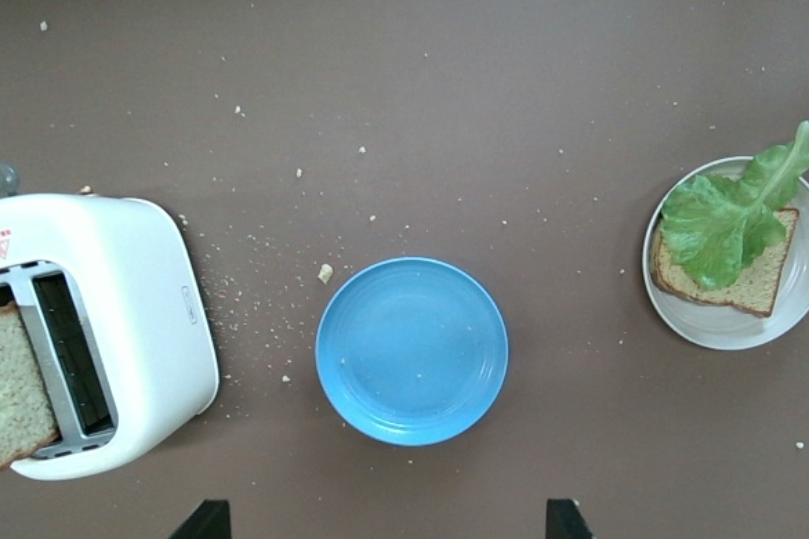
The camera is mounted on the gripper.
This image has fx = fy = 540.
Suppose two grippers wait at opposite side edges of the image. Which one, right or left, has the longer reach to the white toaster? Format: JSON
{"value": "right"}
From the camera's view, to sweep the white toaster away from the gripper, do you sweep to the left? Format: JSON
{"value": "yes"}
